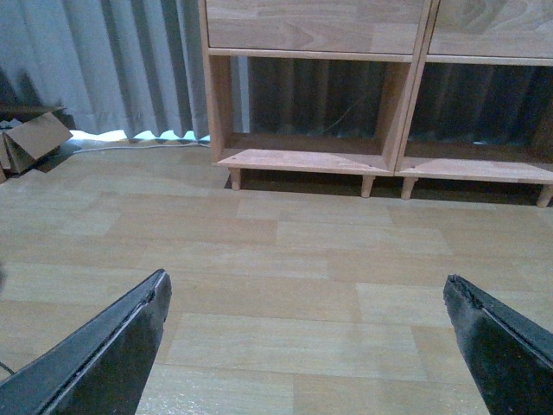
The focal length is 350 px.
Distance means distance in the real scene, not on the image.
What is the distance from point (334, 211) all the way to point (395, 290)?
1.189ft

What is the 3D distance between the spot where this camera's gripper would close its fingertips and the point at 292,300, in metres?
0.728

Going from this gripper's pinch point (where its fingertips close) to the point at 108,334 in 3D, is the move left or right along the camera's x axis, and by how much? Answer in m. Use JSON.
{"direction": "left", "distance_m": 0.044}

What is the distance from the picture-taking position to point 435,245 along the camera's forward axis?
99.1 cm

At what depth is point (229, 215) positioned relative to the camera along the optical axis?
1.094 metres

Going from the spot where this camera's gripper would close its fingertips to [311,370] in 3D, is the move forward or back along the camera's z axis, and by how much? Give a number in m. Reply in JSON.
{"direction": "forward", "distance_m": 0.552}

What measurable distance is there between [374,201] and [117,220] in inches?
32.92

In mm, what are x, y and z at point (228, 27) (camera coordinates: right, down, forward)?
(-131, -508, 942)

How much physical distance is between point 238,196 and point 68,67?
0.915 metres

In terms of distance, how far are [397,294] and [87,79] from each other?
1.431 meters

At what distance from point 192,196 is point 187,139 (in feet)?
1.651

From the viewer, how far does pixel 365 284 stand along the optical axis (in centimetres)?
85.5

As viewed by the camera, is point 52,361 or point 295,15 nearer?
point 52,361

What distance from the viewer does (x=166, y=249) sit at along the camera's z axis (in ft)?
3.109

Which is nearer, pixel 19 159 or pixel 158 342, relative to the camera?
pixel 158 342

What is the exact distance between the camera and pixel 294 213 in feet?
3.661

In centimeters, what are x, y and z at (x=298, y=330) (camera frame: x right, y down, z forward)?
(4.7, 25.2, 73.4)

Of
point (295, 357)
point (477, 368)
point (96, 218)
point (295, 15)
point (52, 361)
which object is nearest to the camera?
point (52, 361)

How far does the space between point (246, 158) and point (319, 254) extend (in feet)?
1.525

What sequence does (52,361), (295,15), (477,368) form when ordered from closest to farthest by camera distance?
(52,361) < (477,368) < (295,15)

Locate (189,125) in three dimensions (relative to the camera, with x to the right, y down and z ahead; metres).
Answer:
(-0.384, -0.383, 1.527)

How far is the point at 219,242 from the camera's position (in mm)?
979

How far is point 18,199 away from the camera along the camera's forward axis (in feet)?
3.760

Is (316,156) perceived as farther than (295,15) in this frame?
Yes

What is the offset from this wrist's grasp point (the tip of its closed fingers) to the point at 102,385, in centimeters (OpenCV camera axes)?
(-4.4, 1.4, -3.2)

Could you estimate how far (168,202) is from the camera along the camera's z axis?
115.0 centimetres

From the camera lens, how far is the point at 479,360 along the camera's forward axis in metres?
0.086
